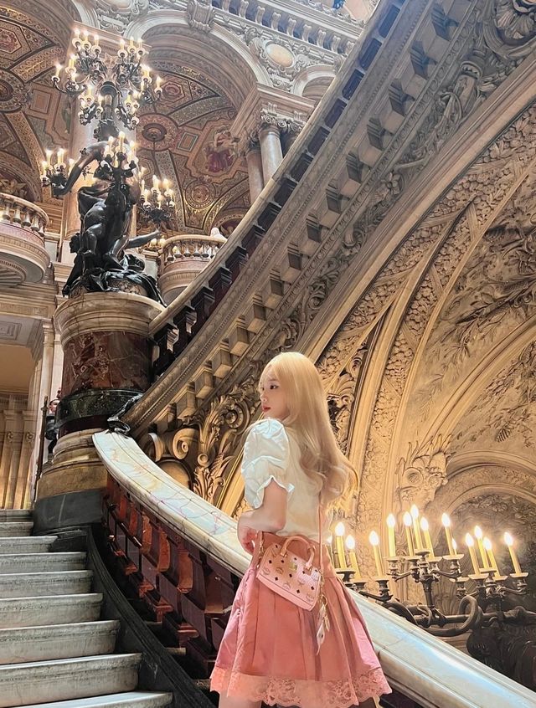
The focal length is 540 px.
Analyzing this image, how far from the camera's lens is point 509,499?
6473 mm

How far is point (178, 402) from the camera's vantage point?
3762 millimetres

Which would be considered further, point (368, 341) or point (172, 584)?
point (368, 341)

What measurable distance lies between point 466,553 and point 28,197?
46.8 ft

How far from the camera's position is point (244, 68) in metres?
11.2

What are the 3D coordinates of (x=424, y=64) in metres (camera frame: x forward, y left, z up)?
(2.73, -0.79, 1.47)

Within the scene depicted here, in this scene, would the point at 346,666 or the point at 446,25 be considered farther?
the point at 446,25

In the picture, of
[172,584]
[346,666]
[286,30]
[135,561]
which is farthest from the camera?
[286,30]

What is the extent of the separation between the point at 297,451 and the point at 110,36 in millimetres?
10526

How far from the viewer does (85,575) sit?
2.83 m

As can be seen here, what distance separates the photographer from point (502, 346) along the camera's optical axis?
4414 mm

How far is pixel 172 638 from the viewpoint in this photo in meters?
2.08

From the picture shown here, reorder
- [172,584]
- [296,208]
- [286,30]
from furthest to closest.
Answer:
[286,30]
[296,208]
[172,584]

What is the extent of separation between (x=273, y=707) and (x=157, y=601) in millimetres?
974

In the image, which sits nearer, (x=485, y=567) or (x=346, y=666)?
(x=346, y=666)

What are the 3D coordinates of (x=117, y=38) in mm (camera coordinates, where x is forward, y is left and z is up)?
(9578, 2674, 5624)

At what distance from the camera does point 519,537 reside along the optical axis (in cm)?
665

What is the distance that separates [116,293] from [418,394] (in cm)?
257

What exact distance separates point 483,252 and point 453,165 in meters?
0.94

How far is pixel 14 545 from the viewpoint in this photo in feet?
10.9

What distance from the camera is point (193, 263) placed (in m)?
12.3

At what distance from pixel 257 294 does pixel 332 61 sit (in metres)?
11.2

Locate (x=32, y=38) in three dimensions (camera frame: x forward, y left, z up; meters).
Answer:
(12.34, 5.40, 7.24)
